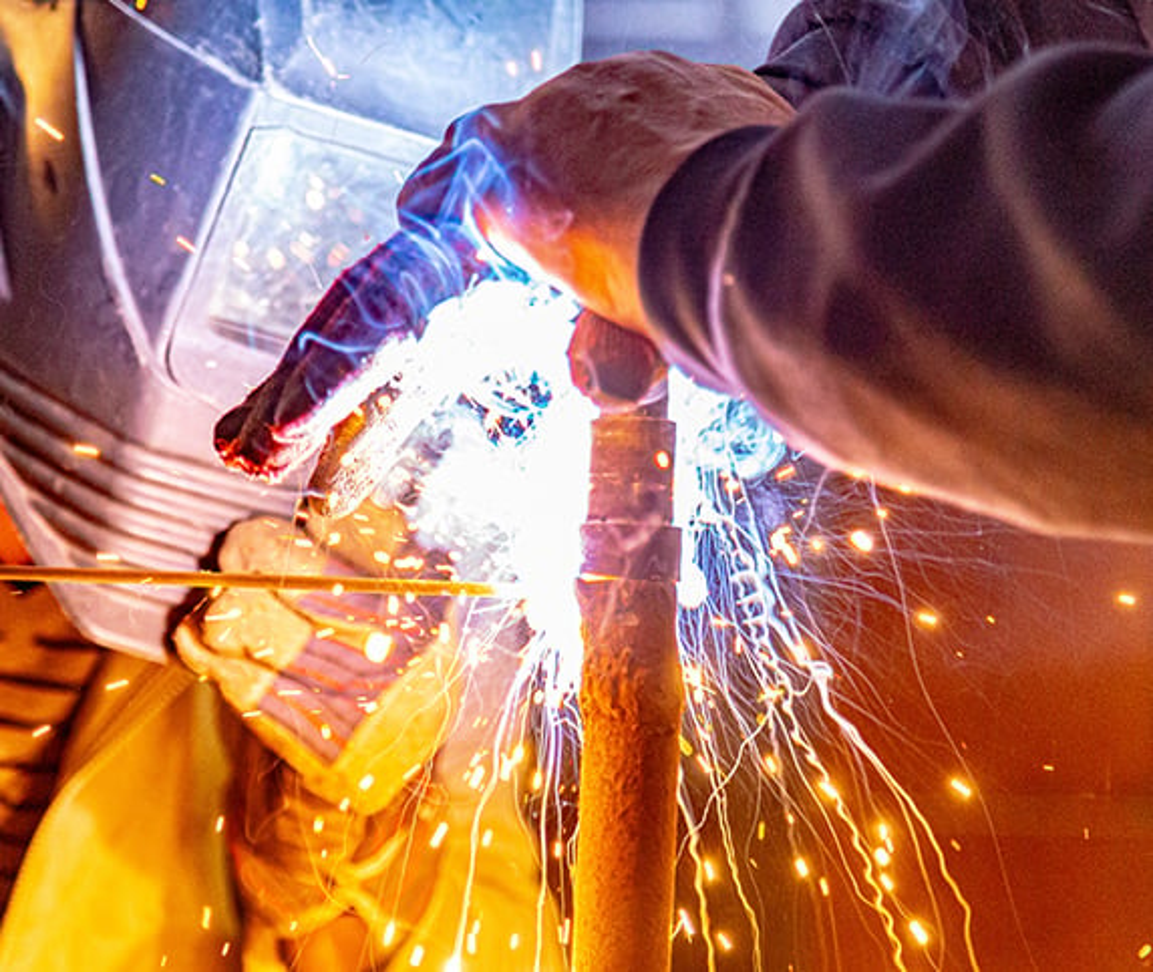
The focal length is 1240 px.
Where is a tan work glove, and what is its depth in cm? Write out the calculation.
Location: (328, 729)
Edges: (320, 524), (353, 950)
Apparent span = sqrt((353 - 320)^2 + (950 - 524)^2) = 427 px
Real span ≈ 20.0 cm
Distance from the camera = focal length * real span / apparent span = 1240 * 20.0 / 427 = 58.1 cm
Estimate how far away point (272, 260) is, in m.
0.581
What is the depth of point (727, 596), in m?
0.560
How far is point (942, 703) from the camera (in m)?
0.506
